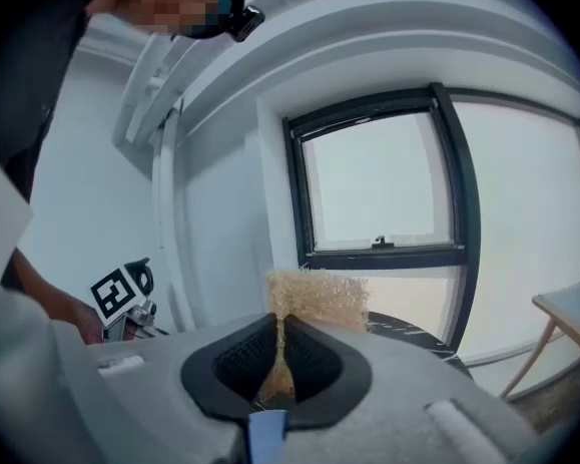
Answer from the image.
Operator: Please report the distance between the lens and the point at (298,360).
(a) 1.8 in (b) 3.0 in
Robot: b
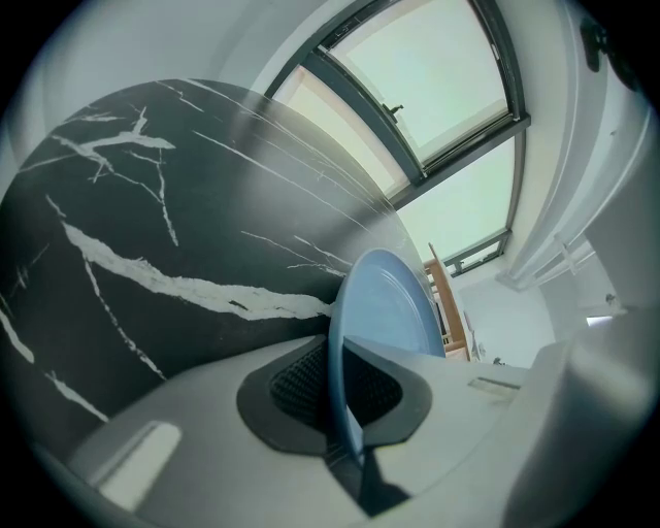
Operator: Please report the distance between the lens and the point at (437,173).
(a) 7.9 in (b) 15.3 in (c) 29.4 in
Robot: c
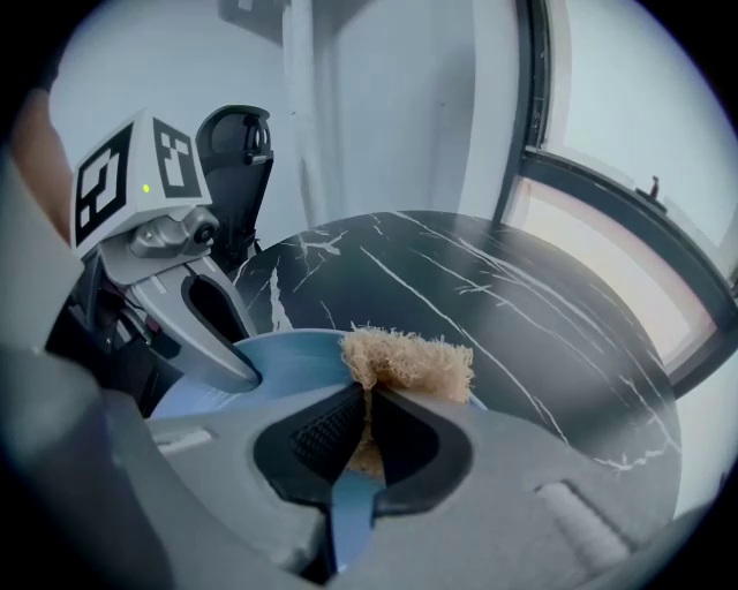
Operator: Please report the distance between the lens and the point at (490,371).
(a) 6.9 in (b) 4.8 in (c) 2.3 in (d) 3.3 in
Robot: b
